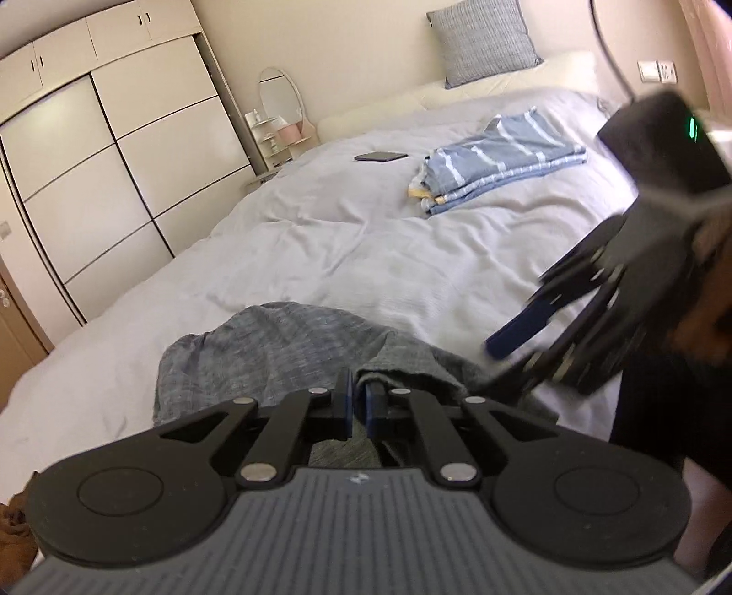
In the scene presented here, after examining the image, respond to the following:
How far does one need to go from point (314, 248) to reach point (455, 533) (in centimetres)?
62.9

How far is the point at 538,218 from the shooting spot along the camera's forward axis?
1.190ft

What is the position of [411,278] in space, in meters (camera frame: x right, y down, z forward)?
(0.053, -0.017, 0.351)

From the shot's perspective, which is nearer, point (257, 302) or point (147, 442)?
point (147, 442)

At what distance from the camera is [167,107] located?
6.155 ft

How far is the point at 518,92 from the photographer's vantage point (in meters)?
0.917

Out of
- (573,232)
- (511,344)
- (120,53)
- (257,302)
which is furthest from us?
(120,53)

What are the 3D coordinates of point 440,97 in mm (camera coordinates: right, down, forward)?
(325, -798, 1192)

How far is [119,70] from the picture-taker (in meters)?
1.546

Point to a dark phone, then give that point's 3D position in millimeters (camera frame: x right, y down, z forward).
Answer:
(380, 156), at (53, -358, 837)

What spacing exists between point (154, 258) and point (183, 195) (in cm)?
48.4

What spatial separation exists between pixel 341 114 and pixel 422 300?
166.6cm

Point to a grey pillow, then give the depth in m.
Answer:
[481, 41], 0.951 m

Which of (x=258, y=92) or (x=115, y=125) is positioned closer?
(x=115, y=125)

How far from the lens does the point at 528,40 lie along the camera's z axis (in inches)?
34.28

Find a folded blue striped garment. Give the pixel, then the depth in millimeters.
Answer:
[503,155], 534 millimeters

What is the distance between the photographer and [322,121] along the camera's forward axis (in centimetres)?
176.1

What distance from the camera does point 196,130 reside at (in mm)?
2066

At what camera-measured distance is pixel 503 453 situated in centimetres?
6.3
